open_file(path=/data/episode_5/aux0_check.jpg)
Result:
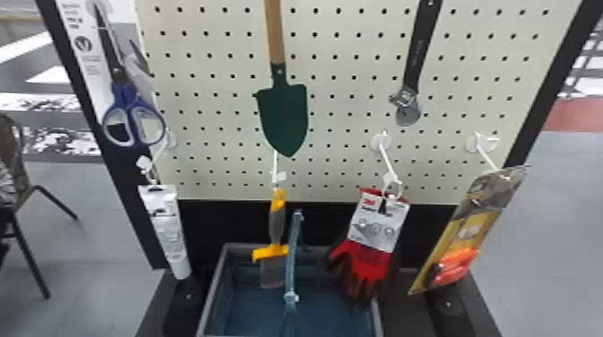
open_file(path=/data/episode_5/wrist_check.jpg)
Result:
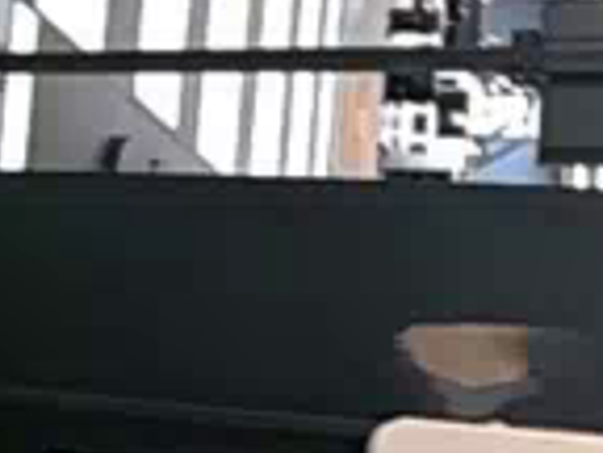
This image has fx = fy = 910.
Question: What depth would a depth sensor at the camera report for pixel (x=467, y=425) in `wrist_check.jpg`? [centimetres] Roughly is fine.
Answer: Approximately 40 cm

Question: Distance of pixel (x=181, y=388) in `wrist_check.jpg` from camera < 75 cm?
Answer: Yes

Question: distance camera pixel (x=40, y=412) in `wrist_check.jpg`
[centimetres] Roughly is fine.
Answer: Approximately 45 cm

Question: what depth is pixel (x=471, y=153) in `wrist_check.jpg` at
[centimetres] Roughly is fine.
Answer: Approximately 497 cm

